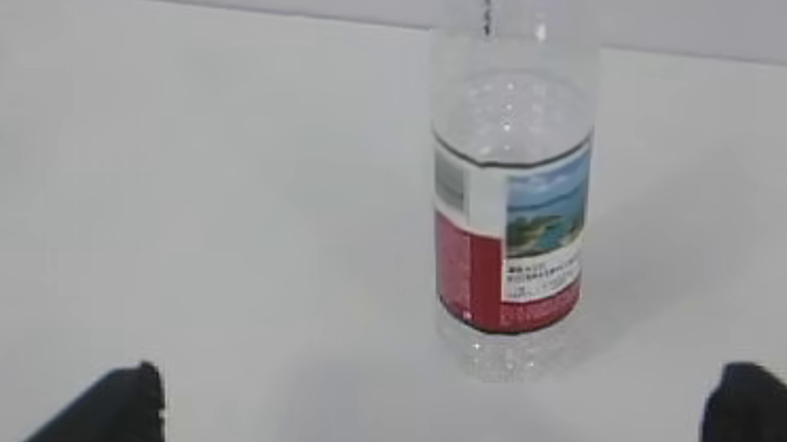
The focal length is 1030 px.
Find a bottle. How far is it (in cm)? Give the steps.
Position in the image: (517, 41)
Edges: (432, 118), (593, 118)
Span in pixels = 593 - 432 = 161 px
Physical span ≈ 5.8 cm
Distance from the camera = focal length · physical span / span in pixels = 1030 · 5.8 / 161 = 37.1 cm
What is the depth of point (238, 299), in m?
0.493
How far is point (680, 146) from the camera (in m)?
0.580
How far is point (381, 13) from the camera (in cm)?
69.7
